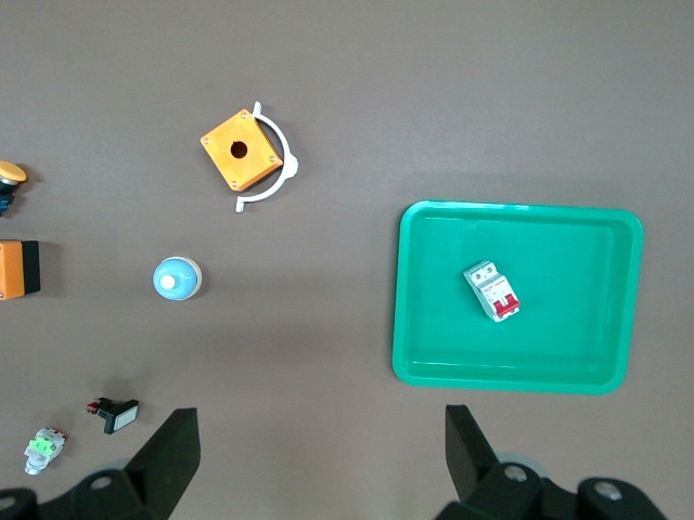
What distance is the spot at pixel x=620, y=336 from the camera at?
58.2 cm
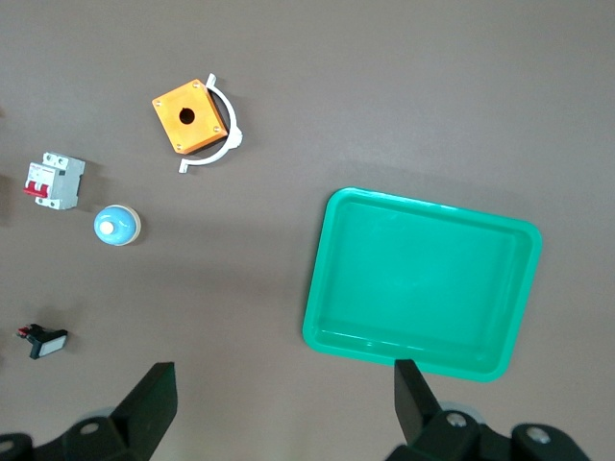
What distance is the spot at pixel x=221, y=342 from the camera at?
61.6 cm
